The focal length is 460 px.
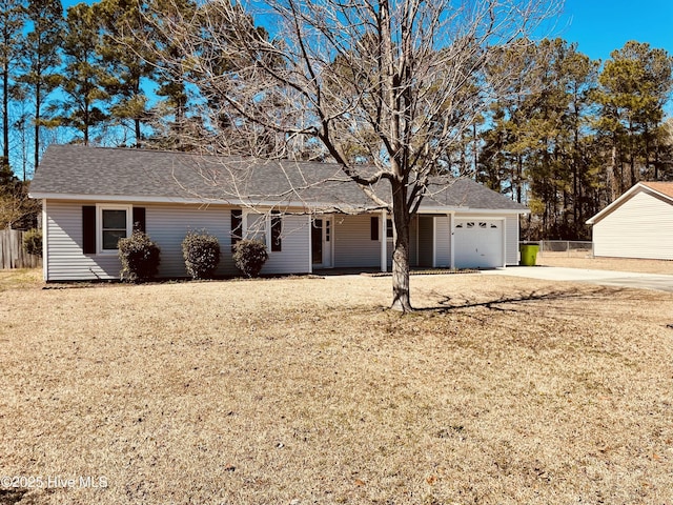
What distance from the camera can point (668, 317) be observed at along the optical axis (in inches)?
313

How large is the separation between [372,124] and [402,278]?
2587 millimetres

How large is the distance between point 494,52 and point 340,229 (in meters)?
11.4

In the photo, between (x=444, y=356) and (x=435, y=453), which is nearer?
(x=435, y=453)

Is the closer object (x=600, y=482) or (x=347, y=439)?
(x=600, y=482)

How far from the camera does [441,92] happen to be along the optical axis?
23.5 ft

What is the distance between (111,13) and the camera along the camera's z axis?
23812mm

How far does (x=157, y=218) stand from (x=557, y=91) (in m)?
28.1

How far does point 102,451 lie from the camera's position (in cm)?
319

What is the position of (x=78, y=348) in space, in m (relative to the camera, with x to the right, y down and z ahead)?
(-3.22, 1.20, 5.76)

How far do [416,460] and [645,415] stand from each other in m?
2.23

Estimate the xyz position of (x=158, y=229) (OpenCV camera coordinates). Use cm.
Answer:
(-526, -67, 1364)

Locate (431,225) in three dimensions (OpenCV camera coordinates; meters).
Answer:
(3.87, -1.09, 18.78)

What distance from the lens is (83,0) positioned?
2636 centimetres

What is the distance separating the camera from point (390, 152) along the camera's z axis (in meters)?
7.44

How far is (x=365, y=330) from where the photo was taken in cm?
677

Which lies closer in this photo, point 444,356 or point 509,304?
point 444,356

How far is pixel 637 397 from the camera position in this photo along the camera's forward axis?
4.34 metres

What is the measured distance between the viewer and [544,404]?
416 cm

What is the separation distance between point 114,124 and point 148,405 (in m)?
25.0

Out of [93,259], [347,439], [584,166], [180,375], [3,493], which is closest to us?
[3,493]

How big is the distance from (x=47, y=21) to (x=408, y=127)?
1083 inches

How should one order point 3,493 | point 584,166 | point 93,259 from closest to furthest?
point 3,493, point 93,259, point 584,166
